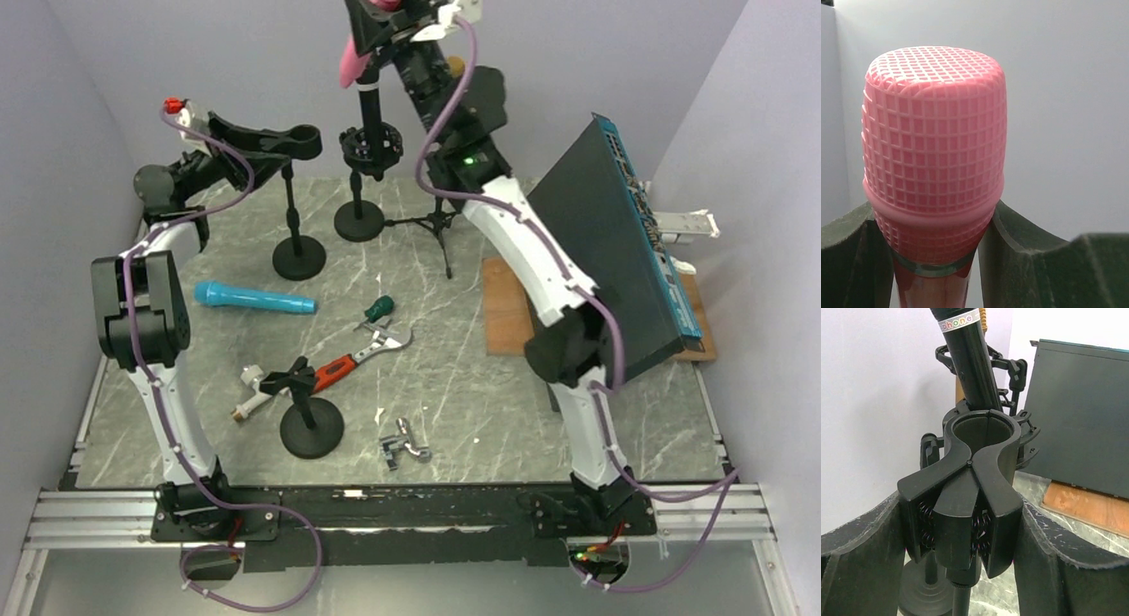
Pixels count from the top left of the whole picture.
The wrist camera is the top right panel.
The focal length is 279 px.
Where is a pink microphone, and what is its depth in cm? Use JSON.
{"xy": [934, 137], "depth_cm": 6.3}
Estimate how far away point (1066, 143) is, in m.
0.440
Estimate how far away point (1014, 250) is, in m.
0.058
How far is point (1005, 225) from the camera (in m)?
0.087
